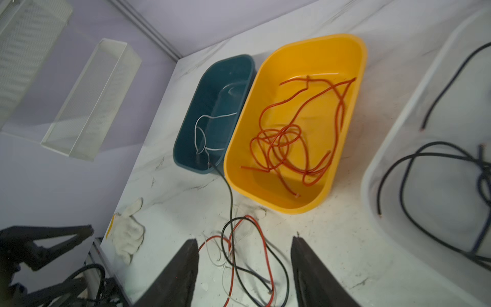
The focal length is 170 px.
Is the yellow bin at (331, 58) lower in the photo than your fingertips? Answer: no
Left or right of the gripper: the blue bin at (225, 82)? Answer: left
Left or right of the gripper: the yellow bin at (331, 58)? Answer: right
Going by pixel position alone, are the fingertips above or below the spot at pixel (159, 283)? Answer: above
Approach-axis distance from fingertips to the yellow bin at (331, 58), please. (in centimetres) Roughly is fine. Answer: 24
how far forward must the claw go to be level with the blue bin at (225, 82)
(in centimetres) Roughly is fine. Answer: 41
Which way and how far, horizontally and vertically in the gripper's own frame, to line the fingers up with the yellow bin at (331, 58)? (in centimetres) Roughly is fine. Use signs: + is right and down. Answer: [14, -8]
